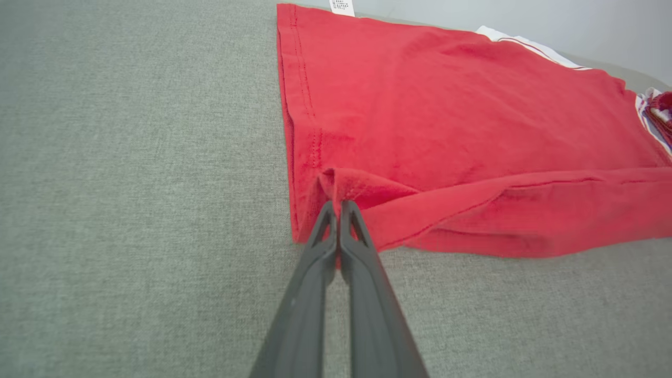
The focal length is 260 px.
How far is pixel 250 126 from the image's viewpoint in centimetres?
16.4

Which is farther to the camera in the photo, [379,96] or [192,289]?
[379,96]

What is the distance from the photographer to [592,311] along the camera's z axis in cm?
14.6

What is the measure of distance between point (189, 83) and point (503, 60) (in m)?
0.302

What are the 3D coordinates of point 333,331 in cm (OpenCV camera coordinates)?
(0.1, 7.0, 11.9)

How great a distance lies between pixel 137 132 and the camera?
0.150m

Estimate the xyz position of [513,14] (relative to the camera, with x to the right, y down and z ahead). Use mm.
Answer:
(355, -329, 481)

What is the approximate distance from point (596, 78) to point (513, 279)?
31.3cm

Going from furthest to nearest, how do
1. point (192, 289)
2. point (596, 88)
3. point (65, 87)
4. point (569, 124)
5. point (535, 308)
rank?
point (596, 88) → point (569, 124) → point (65, 87) → point (535, 308) → point (192, 289)

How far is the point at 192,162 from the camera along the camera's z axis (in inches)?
5.73

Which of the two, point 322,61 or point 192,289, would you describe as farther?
point 322,61

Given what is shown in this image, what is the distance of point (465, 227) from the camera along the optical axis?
0.138 metres

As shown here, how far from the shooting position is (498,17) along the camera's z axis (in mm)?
483

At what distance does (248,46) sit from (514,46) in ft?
0.930

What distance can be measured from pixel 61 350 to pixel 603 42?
0.933m

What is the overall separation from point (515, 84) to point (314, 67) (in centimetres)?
19.8

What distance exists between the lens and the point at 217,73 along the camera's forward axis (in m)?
0.184

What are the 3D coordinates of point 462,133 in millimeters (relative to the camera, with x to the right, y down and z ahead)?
(98, -36, 191)

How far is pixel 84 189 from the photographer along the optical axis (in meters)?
0.130

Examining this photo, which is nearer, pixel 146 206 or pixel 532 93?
pixel 146 206

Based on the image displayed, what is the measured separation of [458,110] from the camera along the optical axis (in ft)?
0.670

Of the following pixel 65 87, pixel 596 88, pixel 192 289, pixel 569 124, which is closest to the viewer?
pixel 192 289

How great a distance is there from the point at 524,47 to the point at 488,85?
0.120 metres
